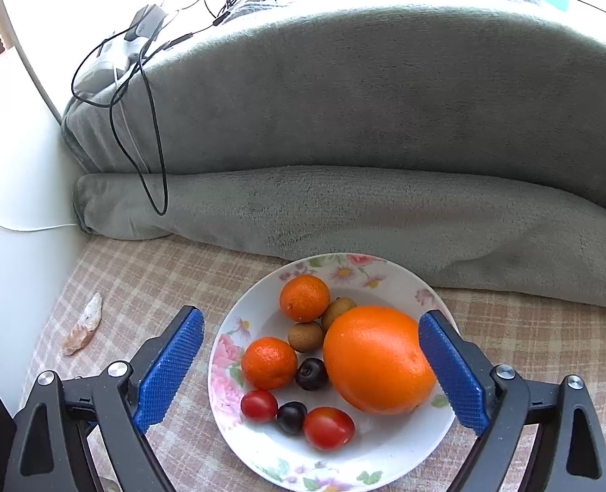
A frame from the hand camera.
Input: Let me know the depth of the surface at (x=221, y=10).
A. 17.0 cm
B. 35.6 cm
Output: B
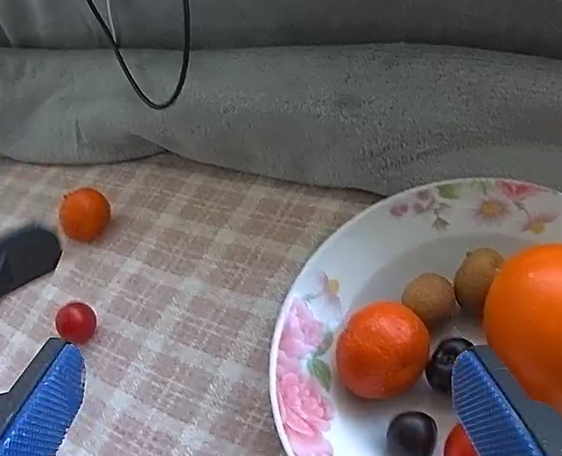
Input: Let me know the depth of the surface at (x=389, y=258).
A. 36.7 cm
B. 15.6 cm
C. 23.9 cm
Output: C
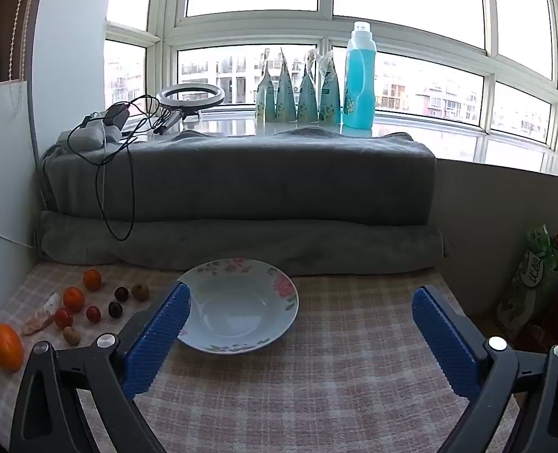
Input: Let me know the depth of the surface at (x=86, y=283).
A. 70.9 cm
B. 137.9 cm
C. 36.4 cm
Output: C
